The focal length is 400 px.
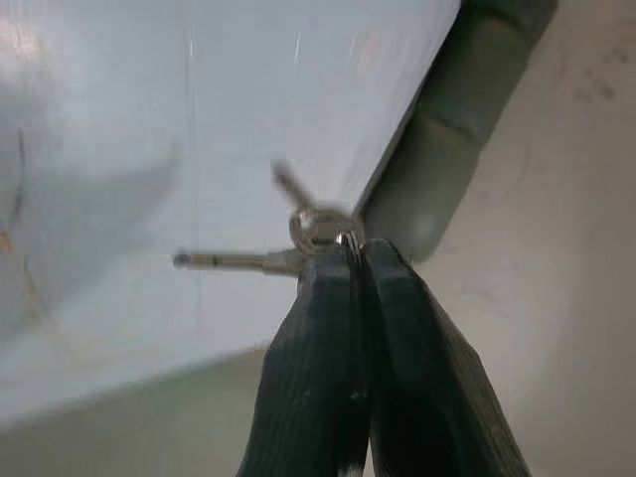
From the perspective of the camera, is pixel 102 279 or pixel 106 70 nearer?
pixel 106 70

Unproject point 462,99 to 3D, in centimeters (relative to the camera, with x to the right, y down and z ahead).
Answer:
(32.1, -28.9, 88.4)

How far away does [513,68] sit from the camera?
892 mm

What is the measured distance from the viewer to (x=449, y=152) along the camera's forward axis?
3.046 ft

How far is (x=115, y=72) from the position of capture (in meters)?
0.164

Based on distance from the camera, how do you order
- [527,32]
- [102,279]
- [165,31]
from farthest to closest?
[527,32] → [102,279] → [165,31]

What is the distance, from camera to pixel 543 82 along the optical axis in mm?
956

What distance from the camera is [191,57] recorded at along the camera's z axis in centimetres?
19.8

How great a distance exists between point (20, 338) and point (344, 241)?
17.8 centimetres

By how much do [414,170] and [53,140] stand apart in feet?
2.793

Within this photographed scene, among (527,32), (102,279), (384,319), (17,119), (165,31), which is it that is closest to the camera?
(384,319)

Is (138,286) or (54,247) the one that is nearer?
(54,247)

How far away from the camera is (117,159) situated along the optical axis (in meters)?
0.189

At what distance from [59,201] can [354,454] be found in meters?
0.165

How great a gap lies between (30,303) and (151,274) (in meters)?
0.081

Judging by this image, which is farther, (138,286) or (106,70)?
(138,286)

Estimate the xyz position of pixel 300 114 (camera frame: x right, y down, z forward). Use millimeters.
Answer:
(-14, -103, 356)

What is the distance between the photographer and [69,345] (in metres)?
0.223

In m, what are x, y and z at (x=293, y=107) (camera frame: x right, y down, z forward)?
(-0.019, -0.103, 0.336)

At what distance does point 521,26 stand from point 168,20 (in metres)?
0.898

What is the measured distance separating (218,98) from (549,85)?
978 millimetres

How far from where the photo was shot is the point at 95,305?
0.227 metres

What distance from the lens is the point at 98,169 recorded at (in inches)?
7.14
